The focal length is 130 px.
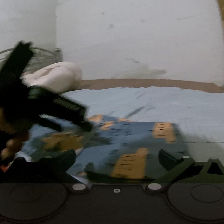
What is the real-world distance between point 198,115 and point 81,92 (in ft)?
2.201

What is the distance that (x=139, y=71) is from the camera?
147.1 cm

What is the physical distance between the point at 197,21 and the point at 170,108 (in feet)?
4.456

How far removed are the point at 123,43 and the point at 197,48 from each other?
2.881 ft

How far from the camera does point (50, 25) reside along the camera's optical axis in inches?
60.70

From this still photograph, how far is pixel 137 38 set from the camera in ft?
4.338

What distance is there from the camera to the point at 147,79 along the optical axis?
135.8cm

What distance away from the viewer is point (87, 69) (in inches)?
69.14

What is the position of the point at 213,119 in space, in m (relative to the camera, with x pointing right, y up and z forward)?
(0.299, -0.017, 0.294)

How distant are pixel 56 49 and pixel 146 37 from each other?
4.556ft

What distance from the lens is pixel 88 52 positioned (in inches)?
64.62

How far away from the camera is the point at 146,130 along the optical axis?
0.262 m

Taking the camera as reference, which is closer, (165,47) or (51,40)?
(165,47)

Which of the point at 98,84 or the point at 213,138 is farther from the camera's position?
the point at 98,84

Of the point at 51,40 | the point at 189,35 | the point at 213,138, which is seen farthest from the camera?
the point at 51,40

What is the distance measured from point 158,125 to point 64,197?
269mm

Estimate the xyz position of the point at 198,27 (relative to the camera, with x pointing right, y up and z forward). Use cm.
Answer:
(93.3, 96.2, 95.4)

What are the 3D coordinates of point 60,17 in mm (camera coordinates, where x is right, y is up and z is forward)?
(-854, 1564, 1572)

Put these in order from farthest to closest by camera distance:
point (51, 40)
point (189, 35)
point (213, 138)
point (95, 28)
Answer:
1. point (51, 40)
2. point (95, 28)
3. point (189, 35)
4. point (213, 138)

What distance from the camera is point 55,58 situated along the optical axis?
1788mm

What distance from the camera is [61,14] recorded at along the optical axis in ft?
5.088

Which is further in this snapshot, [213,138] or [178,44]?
[178,44]

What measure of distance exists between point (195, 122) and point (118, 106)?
282mm
